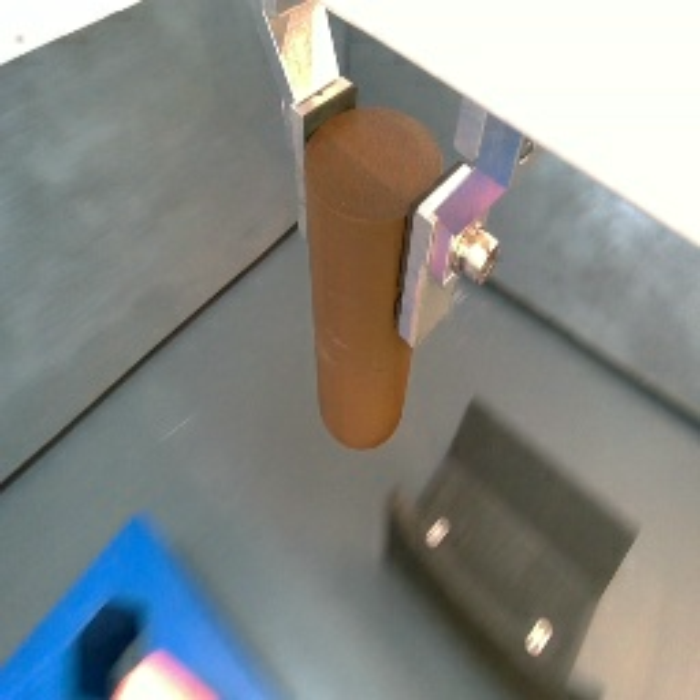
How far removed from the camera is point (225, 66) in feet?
1.374

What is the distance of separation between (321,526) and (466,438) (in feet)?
0.387

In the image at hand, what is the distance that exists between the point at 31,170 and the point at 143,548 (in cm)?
25.4

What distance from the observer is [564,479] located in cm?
28.4

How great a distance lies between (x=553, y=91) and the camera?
2.63 inches

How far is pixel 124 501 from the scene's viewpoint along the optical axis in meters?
0.330

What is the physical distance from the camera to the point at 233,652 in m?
0.230

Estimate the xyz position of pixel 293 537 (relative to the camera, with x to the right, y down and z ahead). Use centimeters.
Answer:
(-3.5, 10.0, 31.1)

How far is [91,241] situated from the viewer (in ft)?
1.207

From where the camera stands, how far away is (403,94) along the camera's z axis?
0.461 metres

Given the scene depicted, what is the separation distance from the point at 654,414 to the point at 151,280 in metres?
0.443

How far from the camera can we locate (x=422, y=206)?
4.44 inches

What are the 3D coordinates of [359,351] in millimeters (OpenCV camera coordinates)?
(6, 0, 149)

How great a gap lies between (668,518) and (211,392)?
36.2cm

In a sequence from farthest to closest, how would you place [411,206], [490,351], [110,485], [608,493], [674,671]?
1. [490,351]
2. [110,485]
3. [608,493]
4. [674,671]
5. [411,206]

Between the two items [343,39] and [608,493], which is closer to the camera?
[608,493]

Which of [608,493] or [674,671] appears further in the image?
[608,493]

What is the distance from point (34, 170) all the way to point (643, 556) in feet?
1.674

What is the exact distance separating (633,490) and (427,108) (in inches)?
12.79

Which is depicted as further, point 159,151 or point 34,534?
point 159,151

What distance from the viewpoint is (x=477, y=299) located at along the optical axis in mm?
417

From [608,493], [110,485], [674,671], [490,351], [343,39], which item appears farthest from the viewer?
[343,39]

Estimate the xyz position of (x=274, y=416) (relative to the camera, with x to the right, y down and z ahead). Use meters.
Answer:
(-0.056, 0.040, 0.362)
